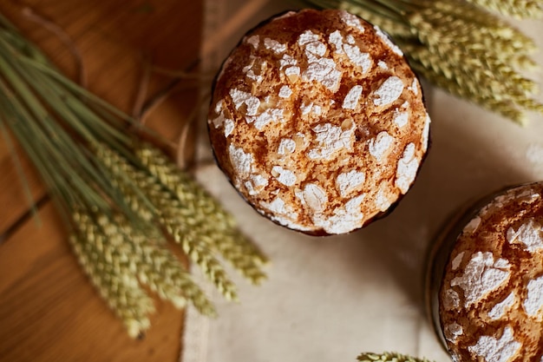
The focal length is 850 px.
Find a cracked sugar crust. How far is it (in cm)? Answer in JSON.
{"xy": [317, 121], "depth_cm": 48.9}
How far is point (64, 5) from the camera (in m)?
0.601
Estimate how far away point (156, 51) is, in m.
0.599
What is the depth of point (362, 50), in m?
0.492
